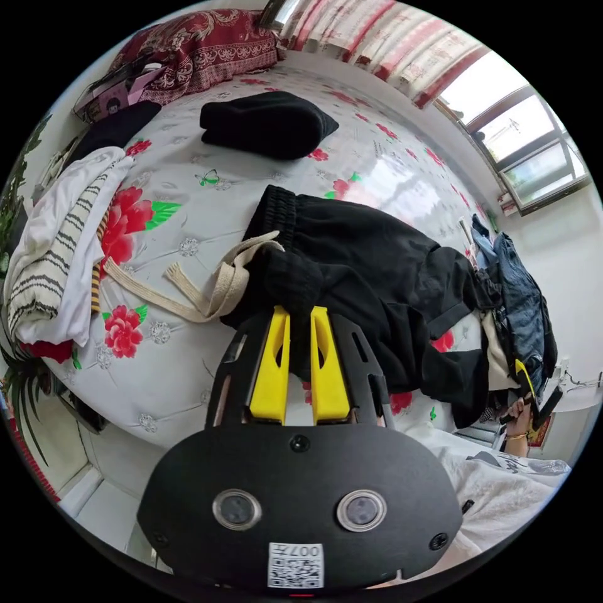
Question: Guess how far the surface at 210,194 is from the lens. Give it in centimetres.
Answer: 24.7 cm

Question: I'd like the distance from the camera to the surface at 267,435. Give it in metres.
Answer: 0.048 m

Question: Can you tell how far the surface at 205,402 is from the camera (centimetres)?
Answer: 19.5 cm

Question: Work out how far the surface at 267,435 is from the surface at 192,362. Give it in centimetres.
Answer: 20.7 cm

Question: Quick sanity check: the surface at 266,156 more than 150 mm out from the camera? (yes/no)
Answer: yes

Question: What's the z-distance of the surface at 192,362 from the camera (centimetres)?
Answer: 20.1 cm

